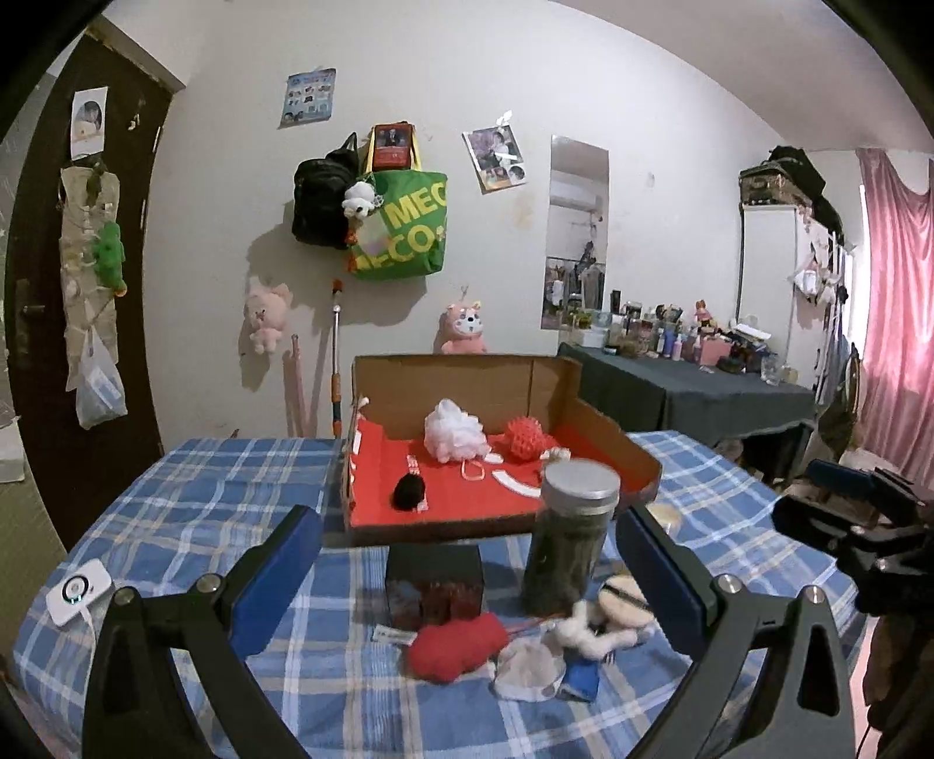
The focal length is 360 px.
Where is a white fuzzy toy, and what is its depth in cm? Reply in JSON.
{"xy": [590, 631], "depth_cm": 22.1}
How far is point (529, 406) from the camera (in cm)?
60.2
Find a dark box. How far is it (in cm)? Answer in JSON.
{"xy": [435, 584], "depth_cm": 22.1}
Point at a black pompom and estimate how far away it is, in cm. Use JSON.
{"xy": [409, 491], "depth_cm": 38.4}
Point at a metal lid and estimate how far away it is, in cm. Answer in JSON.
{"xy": [581, 479], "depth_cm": 24.2}
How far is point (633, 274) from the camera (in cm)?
146.5
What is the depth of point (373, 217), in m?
1.010
